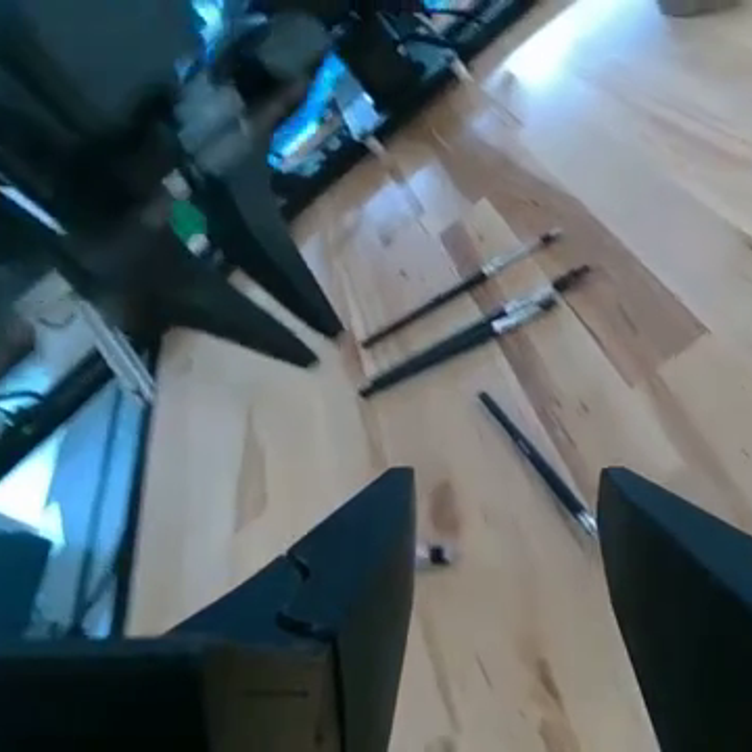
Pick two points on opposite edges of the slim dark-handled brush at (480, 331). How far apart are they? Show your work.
True size ≈ 15.3 cm
Edges: (362, 394), (577, 281)
Size in the image = √((577 - 362)² + (394 - 281)²) = 243 px
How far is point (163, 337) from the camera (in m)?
0.72
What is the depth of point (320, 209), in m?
0.66
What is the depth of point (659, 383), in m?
0.30
